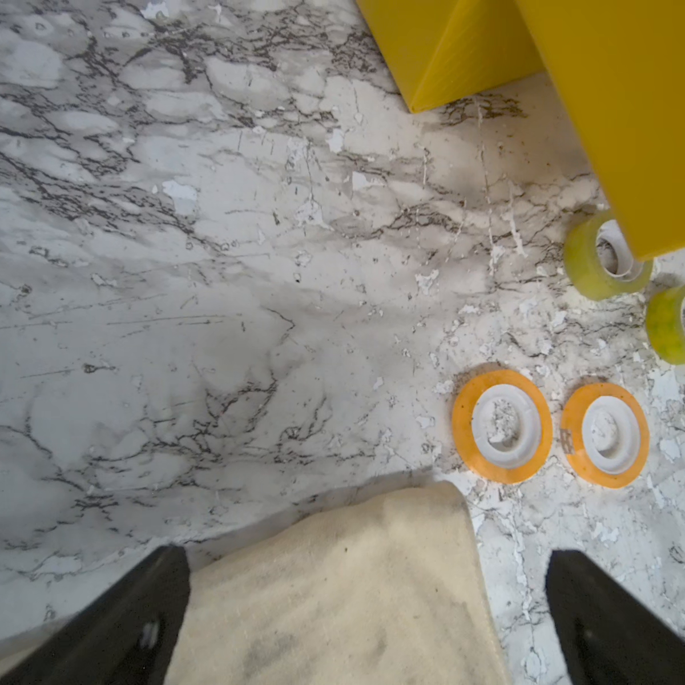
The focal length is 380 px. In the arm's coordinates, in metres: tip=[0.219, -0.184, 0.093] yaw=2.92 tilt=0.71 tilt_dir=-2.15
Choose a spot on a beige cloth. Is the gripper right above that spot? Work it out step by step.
Beige cloth: at (355, 600)
Going straight down, the gripper lands at: (313, 504)
Gap right in the image ≈ 0.019 m
Gap up in the image ≈ -0.038 m
Image right, in the arm's axes = (cos(yaw), sin(yaw)) = (cos(2.92), sin(2.92)) = (-0.976, 0.220)
Image up, in the arm's axes = (-sin(yaw), cos(yaw)) = (-0.220, -0.976)
Move = gap right × image right + gap up × image up = 0.019 × (-0.976, 0.220) + (-0.038) × (-0.220, -0.976) = (-0.010, 0.041) m
Goal = tip + move = (0.219, -0.184) + (-0.010, 0.041) = (0.209, -0.143) m
Distance to move = √((-0.010)² + 0.041²) = 0.042 m
Lined up (within 0.02 m)? 0.042 ≥ 0.02, so no
